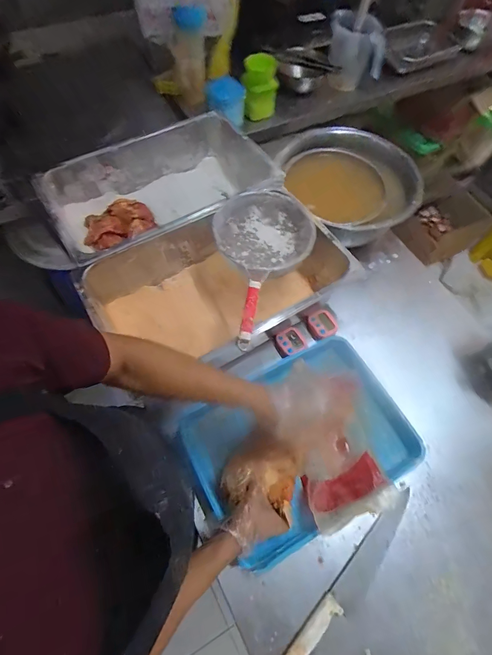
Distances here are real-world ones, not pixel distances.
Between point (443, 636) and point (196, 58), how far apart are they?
151.0 cm

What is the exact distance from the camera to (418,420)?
755 mm

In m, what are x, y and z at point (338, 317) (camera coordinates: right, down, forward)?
(0.228, -0.026, 0.842)

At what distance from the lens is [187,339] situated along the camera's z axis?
85.1cm

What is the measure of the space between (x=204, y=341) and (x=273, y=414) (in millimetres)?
358

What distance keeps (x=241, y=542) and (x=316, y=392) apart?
0.25 m

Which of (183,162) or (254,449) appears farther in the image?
(183,162)

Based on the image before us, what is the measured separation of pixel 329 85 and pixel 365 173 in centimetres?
48.8

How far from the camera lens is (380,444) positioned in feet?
2.31

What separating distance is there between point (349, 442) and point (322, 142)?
2.558 ft

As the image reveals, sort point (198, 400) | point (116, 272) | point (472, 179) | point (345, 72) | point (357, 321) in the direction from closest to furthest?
point (198, 400) < point (116, 272) < point (357, 321) < point (345, 72) < point (472, 179)

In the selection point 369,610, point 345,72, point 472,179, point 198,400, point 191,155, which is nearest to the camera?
point 198,400

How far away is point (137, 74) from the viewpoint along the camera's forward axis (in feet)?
3.81

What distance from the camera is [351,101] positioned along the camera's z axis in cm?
122.9

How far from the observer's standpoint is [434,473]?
0.69m

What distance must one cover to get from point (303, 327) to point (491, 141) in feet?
6.53

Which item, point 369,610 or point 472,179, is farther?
point 472,179

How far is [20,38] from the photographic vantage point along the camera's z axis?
4.573 ft

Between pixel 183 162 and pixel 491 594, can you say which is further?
pixel 183 162

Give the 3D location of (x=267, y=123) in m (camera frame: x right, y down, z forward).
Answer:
(0.074, -0.685, 1.141)

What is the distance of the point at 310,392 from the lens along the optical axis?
21.25 inches

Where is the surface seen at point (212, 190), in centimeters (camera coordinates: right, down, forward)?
(-10.4, -42.7, 105.8)

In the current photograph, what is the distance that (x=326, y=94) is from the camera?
121.7 centimetres
